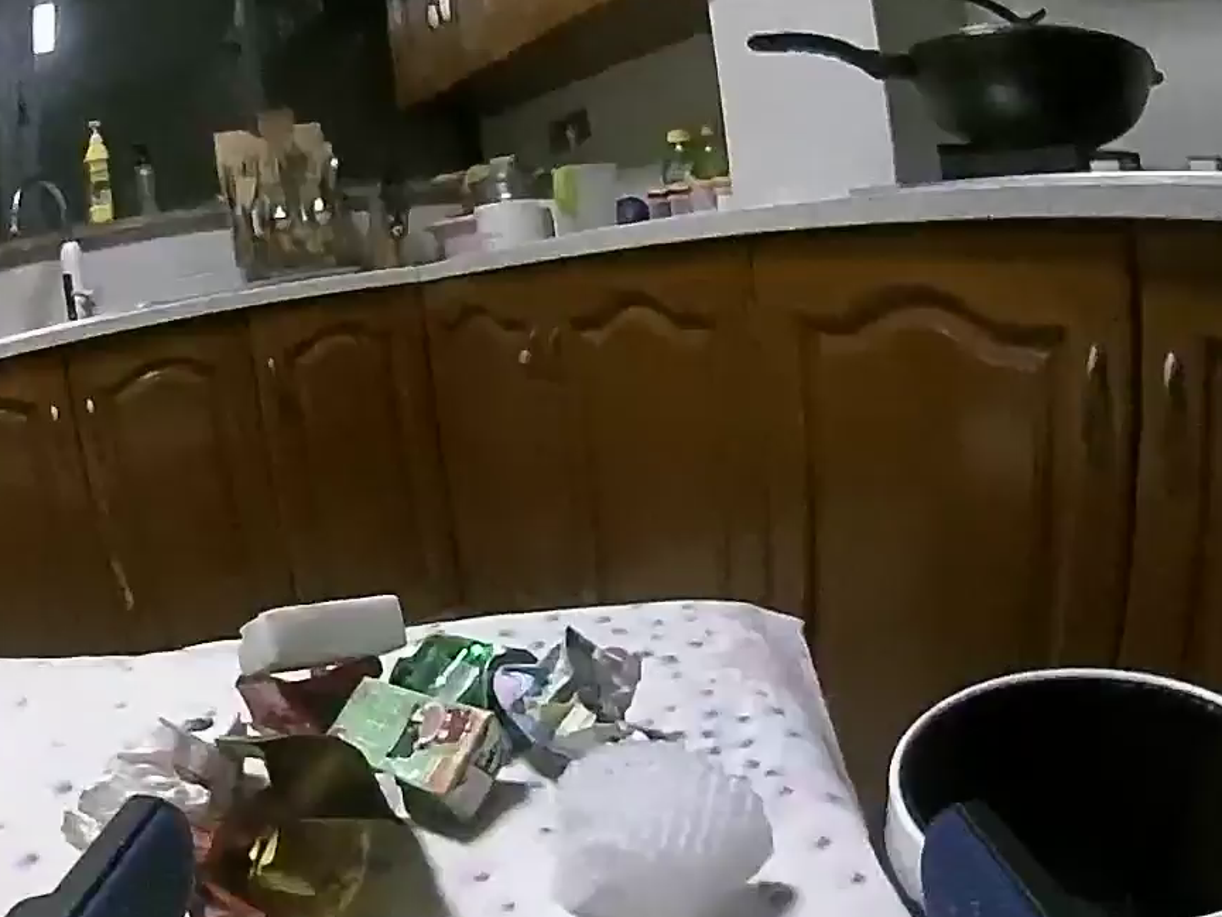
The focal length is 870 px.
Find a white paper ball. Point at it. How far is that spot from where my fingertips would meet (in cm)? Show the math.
Where the fingertips would meet: pixel (559, 795), depth ≈ 12.9 cm
White paper ball: pixel (657, 834), depth ≈ 29.2 cm
Ahead = object depth - fingertip depth = 29.2 - 12.9 = 16.3 cm
Right of the fingertips ≈ 3.5 cm
Down from the fingertips ≈ 6.1 cm
Distance = sqrt(ahead^2 + right^2 + down^2) = sqrt(16.3^2 + 3.5^2 + 6.1^2) = 17.8 cm
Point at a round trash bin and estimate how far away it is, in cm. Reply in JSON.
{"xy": [1159, 796], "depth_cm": 35.9}
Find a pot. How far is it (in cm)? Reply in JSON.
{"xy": [1017, 82], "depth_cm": 74.8}
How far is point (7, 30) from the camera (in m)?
1.65
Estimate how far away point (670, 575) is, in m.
1.22
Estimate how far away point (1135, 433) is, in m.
0.60
